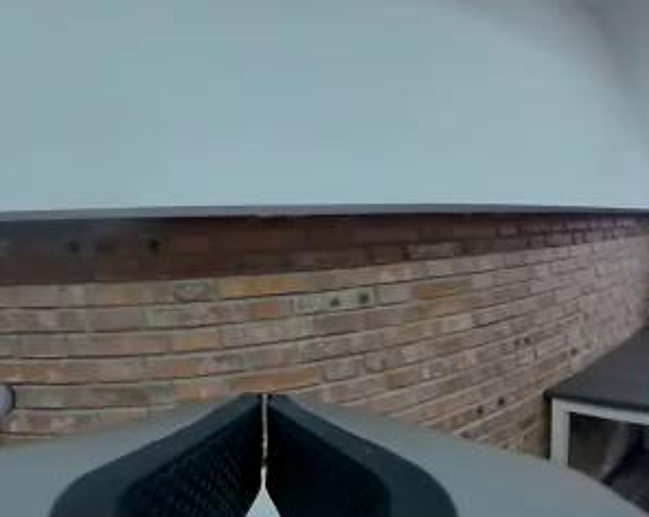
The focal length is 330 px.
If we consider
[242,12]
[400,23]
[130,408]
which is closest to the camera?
[130,408]

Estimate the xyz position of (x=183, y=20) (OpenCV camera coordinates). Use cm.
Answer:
(-34.5, -60.6, 67.4)

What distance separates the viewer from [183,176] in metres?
0.631

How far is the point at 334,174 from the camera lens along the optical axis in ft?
2.523

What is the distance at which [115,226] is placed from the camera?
2.258 feet

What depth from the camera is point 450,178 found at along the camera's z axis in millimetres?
916

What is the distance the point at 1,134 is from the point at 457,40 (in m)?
1.432

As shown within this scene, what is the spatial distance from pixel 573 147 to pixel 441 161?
0.854 meters

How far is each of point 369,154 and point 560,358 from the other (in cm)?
114.5

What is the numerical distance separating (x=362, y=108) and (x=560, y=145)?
3.133 feet

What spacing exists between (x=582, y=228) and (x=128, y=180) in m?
1.827

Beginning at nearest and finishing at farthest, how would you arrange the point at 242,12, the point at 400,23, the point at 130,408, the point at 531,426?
the point at 130,408
the point at 242,12
the point at 400,23
the point at 531,426

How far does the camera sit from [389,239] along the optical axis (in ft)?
3.183

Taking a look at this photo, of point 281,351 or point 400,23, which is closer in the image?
point 281,351

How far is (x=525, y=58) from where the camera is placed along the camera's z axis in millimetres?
1247

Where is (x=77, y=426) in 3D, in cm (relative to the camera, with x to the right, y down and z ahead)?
(-54.1, 39.5, 59.3)

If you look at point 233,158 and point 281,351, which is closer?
point 233,158

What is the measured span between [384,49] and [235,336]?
929 mm

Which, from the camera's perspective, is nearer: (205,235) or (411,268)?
(205,235)

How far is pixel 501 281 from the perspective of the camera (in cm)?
113.1

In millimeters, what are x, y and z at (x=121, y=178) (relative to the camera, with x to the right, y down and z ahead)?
(-405, -158, 580)

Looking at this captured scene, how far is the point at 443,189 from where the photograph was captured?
0.898m

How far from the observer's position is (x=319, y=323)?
0.853 metres
